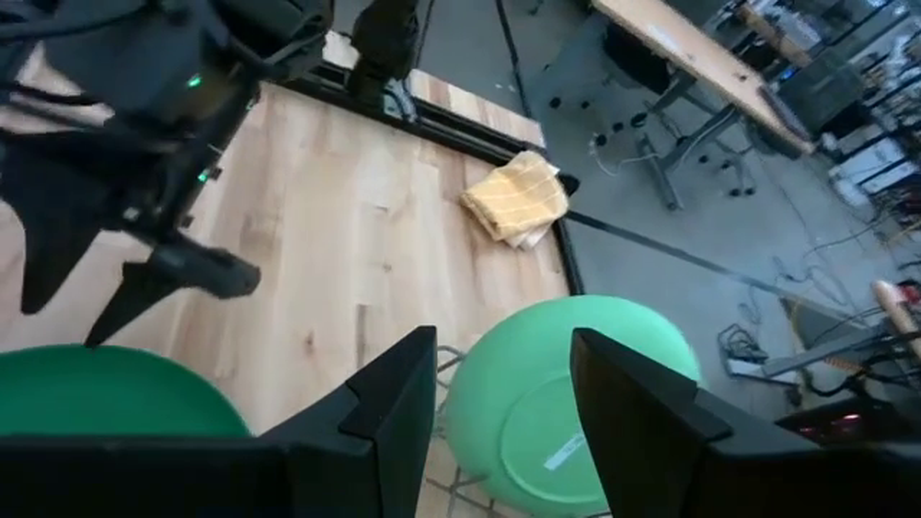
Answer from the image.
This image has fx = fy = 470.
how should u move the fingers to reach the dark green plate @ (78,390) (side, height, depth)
Left by 30.2 centimetres / down by 15.8 centimetres / forward by 19.4 centimetres.
